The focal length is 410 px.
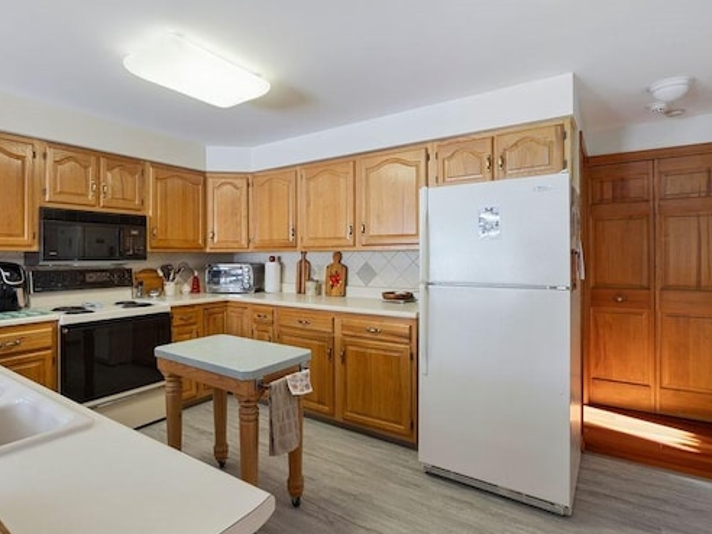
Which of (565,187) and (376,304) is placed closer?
(565,187)

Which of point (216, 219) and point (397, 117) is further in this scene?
point (216, 219)

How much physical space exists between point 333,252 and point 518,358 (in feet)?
6.54

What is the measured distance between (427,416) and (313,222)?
1789 mm

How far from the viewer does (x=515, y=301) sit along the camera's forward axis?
82.9 inches

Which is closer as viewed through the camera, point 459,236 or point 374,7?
point 374,7

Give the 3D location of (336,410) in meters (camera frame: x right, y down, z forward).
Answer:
(-0.15, 1.03, 3.01)

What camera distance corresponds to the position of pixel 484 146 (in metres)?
2.68

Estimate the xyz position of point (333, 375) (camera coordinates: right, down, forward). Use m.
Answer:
(-0.17, 0.78, 3.01)

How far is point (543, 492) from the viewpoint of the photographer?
2.09 metres

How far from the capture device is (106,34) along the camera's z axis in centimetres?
181

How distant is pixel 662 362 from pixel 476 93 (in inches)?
99.8

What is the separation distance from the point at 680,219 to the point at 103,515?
3.97 m

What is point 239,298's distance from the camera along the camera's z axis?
3.49 meters

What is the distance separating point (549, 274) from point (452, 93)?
1.33 metres

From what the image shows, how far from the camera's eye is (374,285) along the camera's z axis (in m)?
3.55

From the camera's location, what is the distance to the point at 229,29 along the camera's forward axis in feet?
5.97

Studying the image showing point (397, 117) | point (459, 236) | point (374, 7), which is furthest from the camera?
point (397, 117)

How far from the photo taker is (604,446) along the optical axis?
2.87 metres

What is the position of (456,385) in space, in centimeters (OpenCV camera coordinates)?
(53, 63, 228)

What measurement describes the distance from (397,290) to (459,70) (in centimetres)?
172

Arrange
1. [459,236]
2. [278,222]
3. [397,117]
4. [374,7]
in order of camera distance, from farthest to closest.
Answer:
[278,222] → [397,117] → [459,236] → [374,7]

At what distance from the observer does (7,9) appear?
1605 mm
